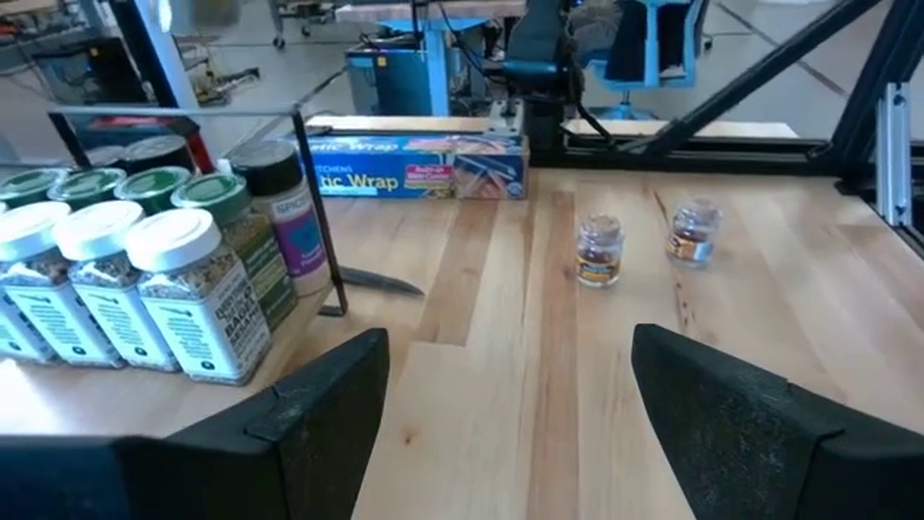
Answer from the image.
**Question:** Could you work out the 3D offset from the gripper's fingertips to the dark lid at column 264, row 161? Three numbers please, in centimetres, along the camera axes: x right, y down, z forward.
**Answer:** (-14.0, -8.6, 19.4)

